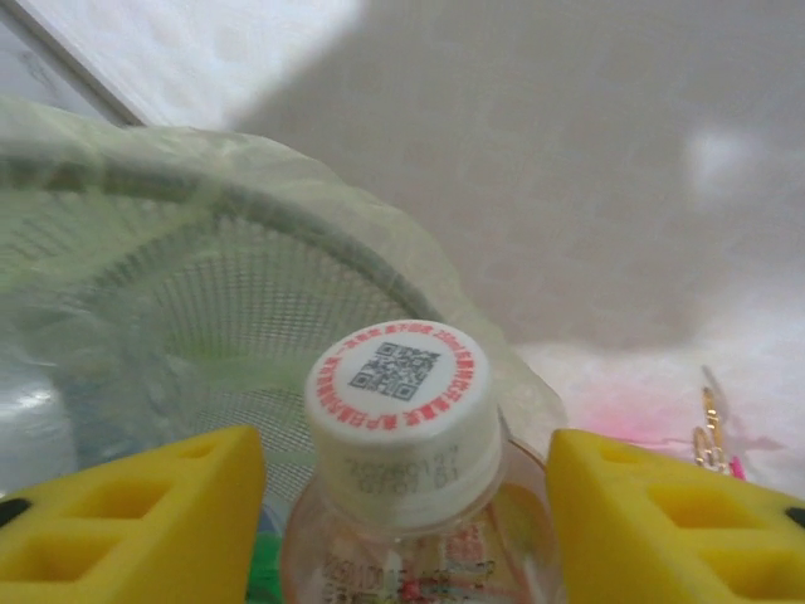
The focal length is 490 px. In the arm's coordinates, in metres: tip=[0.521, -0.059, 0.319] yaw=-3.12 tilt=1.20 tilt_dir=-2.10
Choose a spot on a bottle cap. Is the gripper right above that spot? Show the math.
Bottle cap: at (400, 408)
Going straight down, the gripper lands at: (405, 453)
Offset right in the picture ≈ -0.014 m
Offset up in the picture ≈ 0.006 m
Picture right, in the arm's axes = (cos(yaw), sin(yaw)) = (cos(-3.12), sin(-3.12)) = (-1.000, -0.022)
Picture up, in the arm's axes = (-sin(yaw), cos(yaw)) = (0.022, -1.000)
Move = offset right × picture right + offset up × picture up = -0.014 × (-1.000, -0.022) + 0.006 × (0.022, -1.000) = (0.014, -0.006) m
New position = tip + move = (0.521, -0.059) + (0.014, -0.006) = (0.535, -0.065) m
Length of the move = √(0.014² + (-0.006)²) = 0.015 m
Lined up (within 0.02 m)? 0.015 < 0.02, so yes
